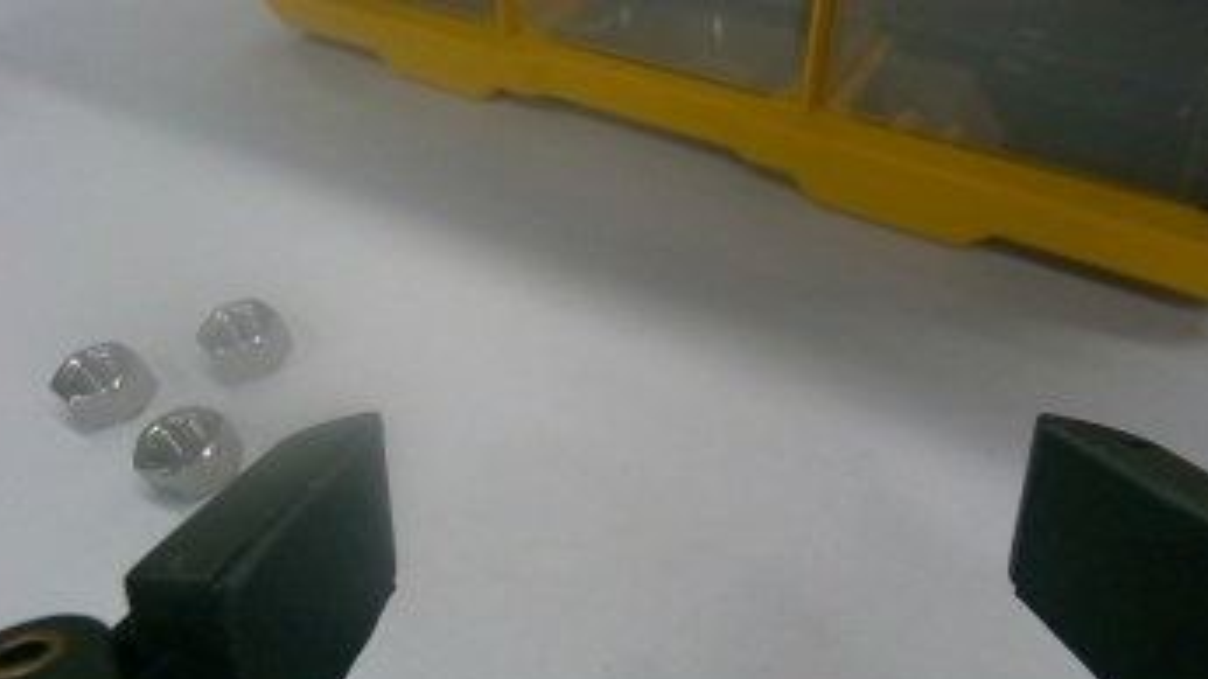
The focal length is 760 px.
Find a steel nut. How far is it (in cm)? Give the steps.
Location: (239, 334)
Edges: (227, 306), (265, 374)
Size in the image = √((265 − 227)² + (374 − 306)²) = 78 px
Physical size ≈ 2.3 cm
Depth = focal length × physical size ÷ size in the image = 760 × 2.3 ÷ 78 = 22.4 cm
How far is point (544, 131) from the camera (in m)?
0.291
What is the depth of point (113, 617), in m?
0.173
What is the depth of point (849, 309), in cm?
22.4
